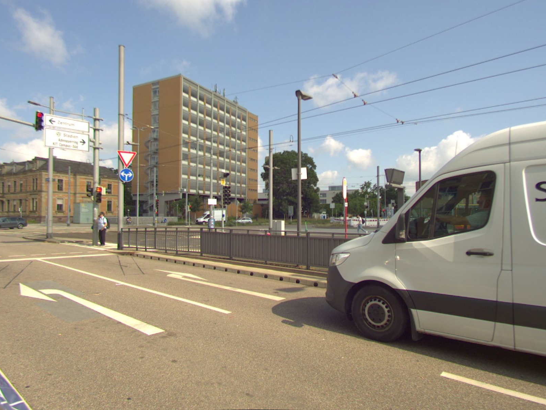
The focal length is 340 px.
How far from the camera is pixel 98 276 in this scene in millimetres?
8480

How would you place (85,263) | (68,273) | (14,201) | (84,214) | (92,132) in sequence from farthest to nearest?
(14,201), (84,214), (92,132), (85,263), (68,273)

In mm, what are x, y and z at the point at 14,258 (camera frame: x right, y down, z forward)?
(-9173, 1845, 11698)

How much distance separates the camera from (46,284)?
7.21 metres

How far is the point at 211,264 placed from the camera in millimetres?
10445

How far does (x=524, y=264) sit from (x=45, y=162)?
8395 cm

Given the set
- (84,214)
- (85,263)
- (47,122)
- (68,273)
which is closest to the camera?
(68,273)

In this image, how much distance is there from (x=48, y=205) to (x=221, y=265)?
72863 millimetres

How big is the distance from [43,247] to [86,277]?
10.5 m

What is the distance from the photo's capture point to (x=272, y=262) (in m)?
9.44

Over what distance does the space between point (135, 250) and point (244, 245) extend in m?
8.12

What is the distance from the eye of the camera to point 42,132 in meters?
14.3

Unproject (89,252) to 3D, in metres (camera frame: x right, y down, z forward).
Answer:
(-8.04, 2.03, 14.63)

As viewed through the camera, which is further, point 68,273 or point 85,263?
point 85,263

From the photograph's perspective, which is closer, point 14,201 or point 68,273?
point 68,273

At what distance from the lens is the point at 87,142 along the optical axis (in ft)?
49.8

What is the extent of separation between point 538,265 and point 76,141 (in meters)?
16.4

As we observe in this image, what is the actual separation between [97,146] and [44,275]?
8.72 meters

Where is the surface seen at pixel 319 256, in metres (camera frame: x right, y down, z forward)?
(1.14, 1.24, 8.55)

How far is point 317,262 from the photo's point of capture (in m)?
8.57

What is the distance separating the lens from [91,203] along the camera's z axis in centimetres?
6711

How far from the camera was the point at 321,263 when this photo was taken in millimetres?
8438

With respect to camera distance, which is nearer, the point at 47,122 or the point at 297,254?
the point at 297,254
